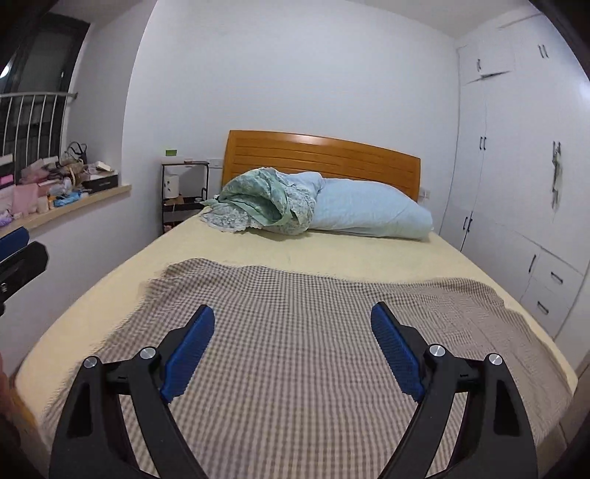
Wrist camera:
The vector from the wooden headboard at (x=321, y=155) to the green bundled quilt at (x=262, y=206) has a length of 0.9 meters.
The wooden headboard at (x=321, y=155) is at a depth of 1.7 meters.
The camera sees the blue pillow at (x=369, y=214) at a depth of 1.2 meters.
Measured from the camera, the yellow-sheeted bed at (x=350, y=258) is 1.0 meters away.
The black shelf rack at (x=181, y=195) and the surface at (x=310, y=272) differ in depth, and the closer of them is the surface at (x=310, y=272).
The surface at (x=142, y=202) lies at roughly 1.5 meters from the camera.
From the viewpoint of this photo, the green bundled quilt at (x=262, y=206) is 1.1 meters away.
